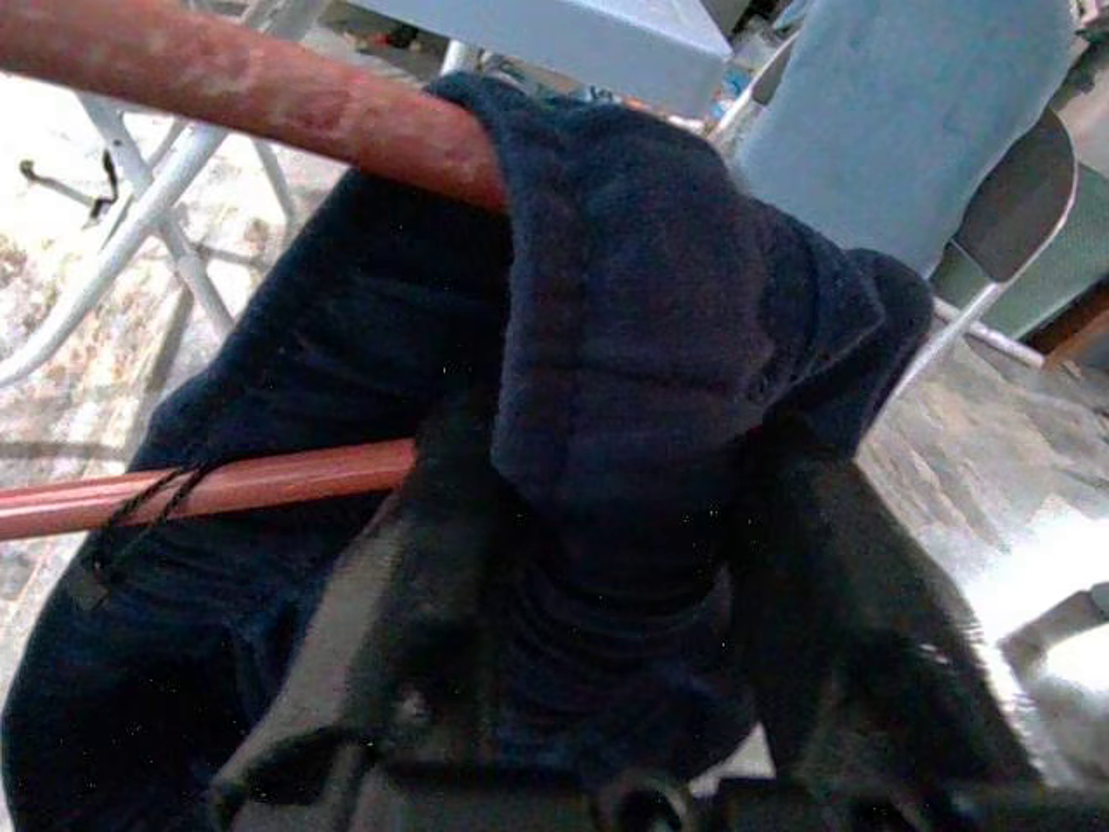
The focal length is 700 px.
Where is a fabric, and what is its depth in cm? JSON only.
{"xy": [907, 96], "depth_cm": 86.6}
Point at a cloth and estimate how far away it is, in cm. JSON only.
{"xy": [676, 316], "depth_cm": 6.7}
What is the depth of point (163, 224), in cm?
71.4
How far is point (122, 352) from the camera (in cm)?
100.0
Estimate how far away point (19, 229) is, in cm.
105.8
